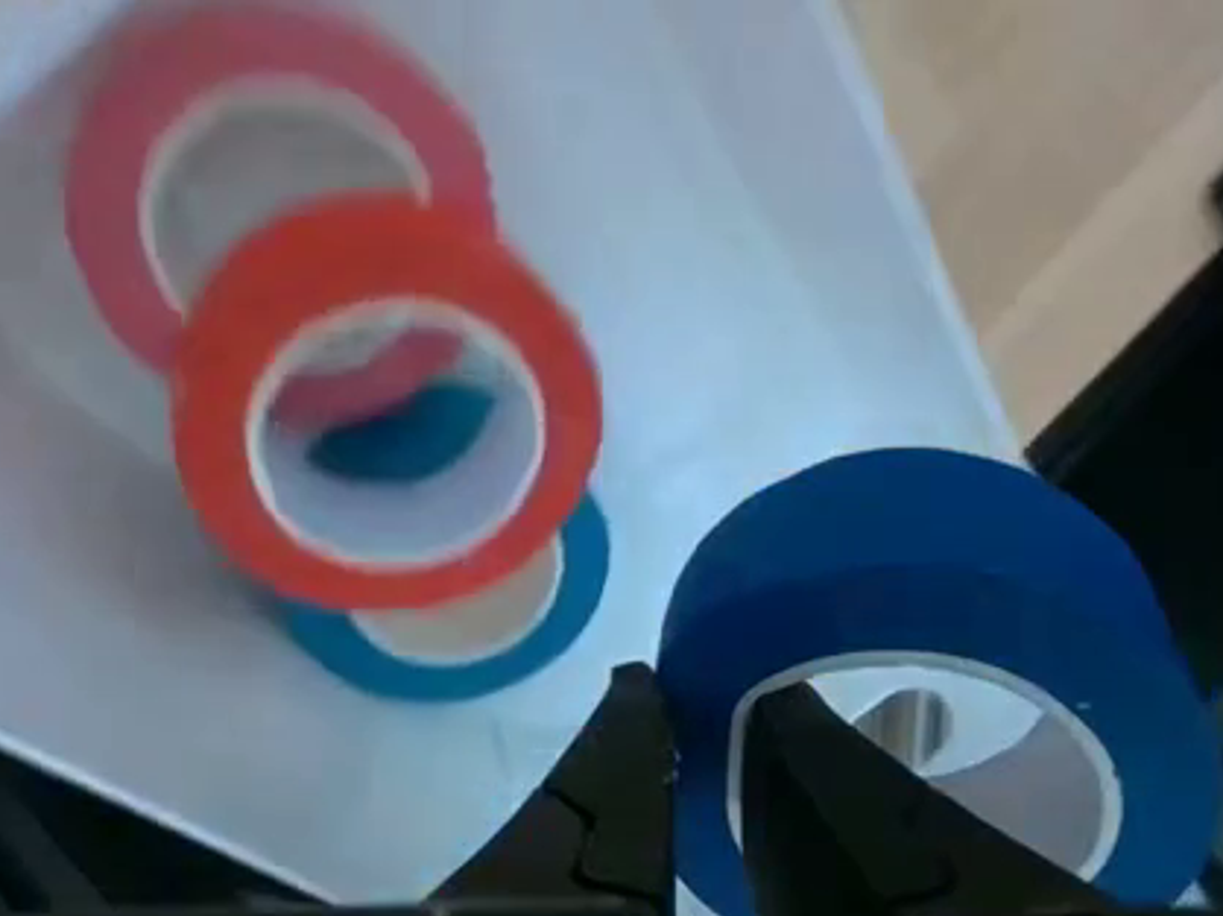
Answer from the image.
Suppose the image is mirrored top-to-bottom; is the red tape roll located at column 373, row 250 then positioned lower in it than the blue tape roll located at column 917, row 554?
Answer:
yes
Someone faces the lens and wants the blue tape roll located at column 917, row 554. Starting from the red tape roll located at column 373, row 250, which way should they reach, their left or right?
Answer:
left
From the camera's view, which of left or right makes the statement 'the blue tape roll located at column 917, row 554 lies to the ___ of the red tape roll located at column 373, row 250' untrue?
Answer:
left
